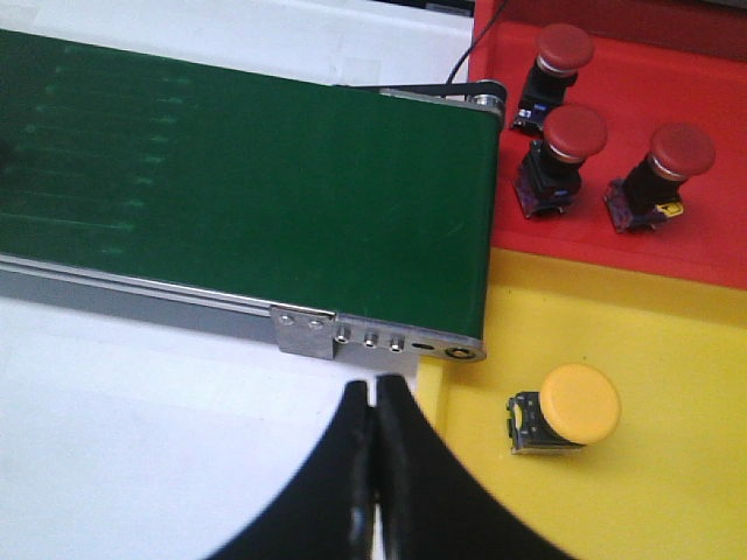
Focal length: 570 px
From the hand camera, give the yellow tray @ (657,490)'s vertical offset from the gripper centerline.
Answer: down by 163 millimeters
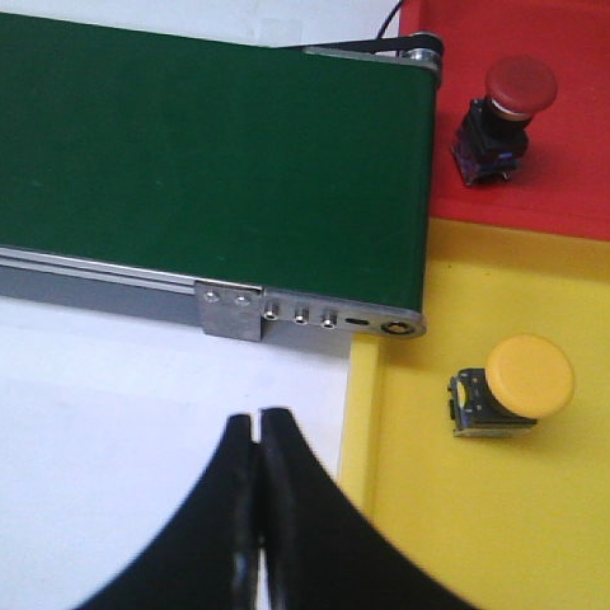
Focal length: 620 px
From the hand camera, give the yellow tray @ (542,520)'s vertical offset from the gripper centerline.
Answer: down by 154 millimeters
